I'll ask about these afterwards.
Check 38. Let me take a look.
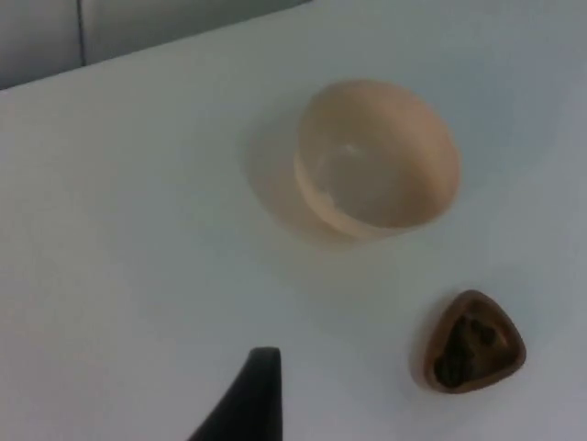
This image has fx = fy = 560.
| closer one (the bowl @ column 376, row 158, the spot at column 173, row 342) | The spot at column 173, row 342. |
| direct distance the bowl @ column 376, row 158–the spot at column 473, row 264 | 13 cm. |
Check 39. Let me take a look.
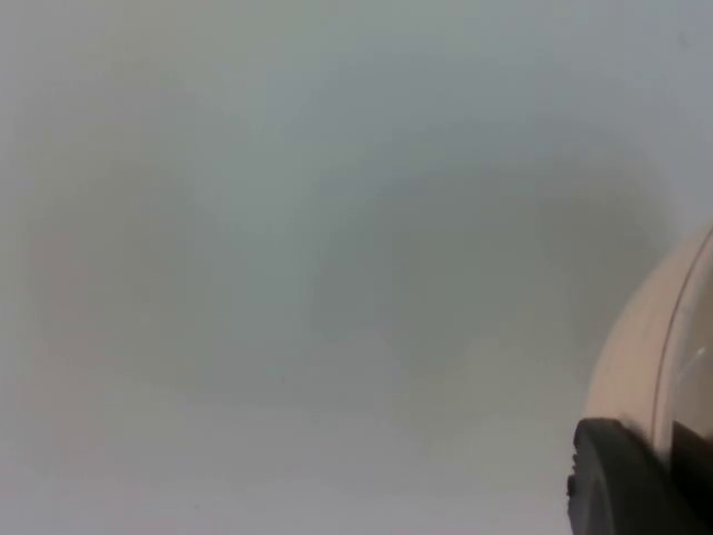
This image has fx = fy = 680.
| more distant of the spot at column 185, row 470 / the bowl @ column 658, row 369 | The spot at column 185, row 470. |
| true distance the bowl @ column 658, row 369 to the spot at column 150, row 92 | 20 cm. |
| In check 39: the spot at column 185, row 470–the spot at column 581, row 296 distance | 15 cm. |
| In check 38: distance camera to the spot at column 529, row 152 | 60 cm. |
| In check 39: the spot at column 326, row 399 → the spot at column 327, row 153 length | 9 cm. |
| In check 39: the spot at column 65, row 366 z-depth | 22 cm. |
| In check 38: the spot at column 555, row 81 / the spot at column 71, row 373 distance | 59 cm. |
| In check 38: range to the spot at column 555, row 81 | 65 cm. |
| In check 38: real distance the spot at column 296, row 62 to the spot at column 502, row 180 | 24 cm. |
